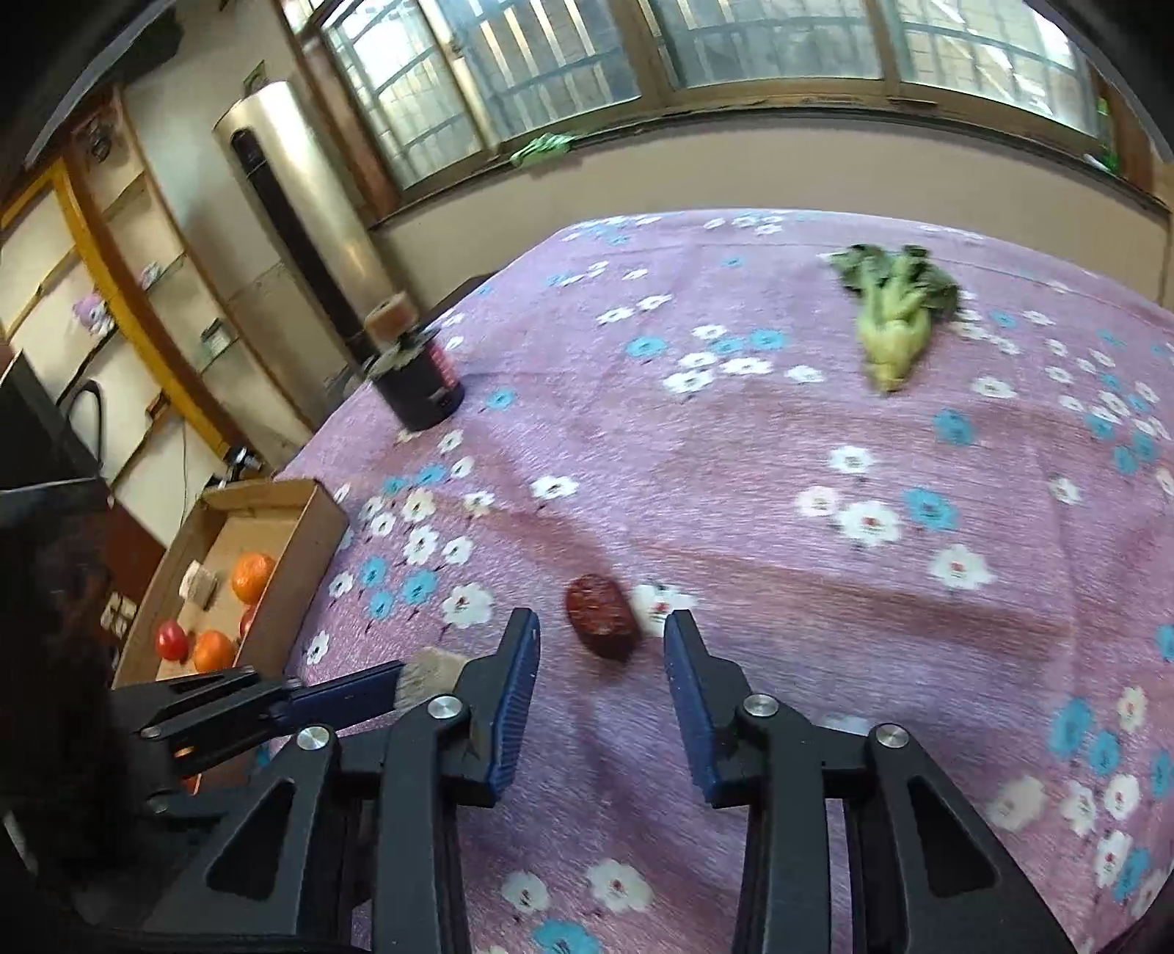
Query: After a quarter turn to the left, which edge would the tall silver appliance seen at (294,220) be closer to, the top or bottom?
Result: Bottom
Query: If the tall silver appliance seen at (294,220) were turned to face the dark red wrinkled fruit seen at (599,615), would it be facing to the left or right in the photo?
Result: Right
Query: If depth keying removed only the more distant of the tall silver appliance seen at (294,220) and the dark red wrinkled fruit seen at (599,615), would the dark red wrinkled fruit seen at (599,615) stay in the picture?
Result: Yes
Query: If you ran a tape measure from the lens to each object, which of the dark red wrinkled fruit seen at (599,615) or the tall silver appliance seen at (294,220) would give the larger reading?
Result: The tall silver appliance
